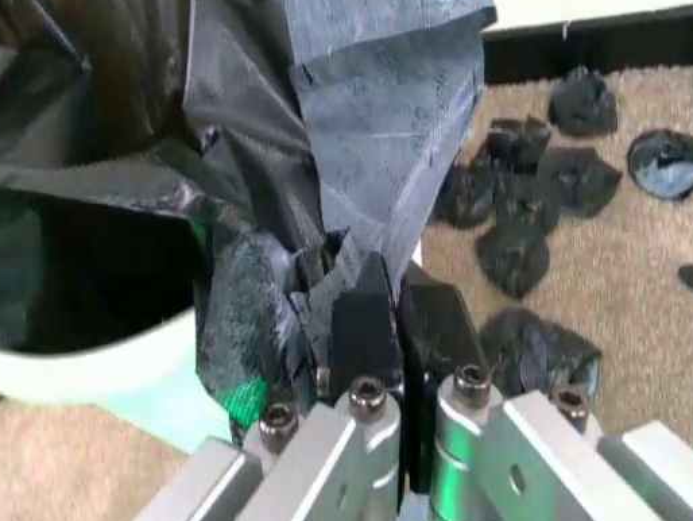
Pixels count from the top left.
camera to the surface at (688, 126) distance pls
No need to be exact.
Relative to the camera, the surface at (688, 126) sits at a depth of 44 cm.
Is the surface at (531, 178) out past 80 cm from the camera? Yes or no?
no
Distance of the surface at (475, 157) from the lens? No need to be exact.
The camera depth at the surface at (475, 157) is 48 cm.
Is the surface at (530, 57) in excess of 75 cm from the lens? Yes or no?
no
